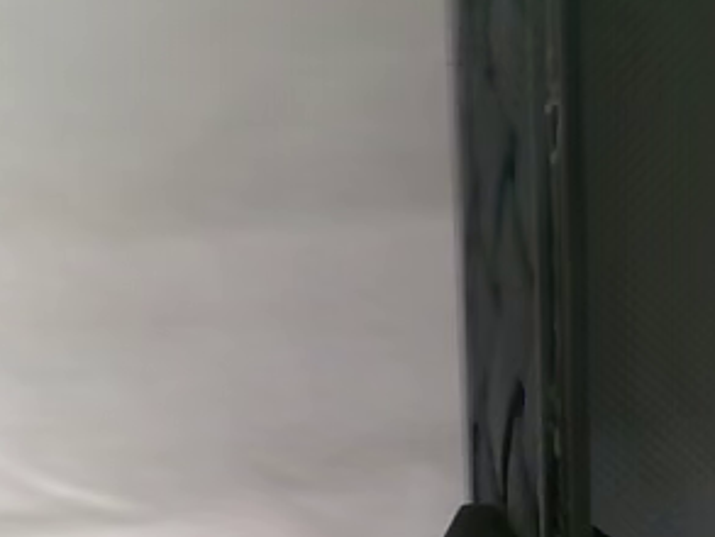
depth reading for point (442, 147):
20 cm.
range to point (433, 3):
20 cm.
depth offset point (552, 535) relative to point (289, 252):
-11 cm.
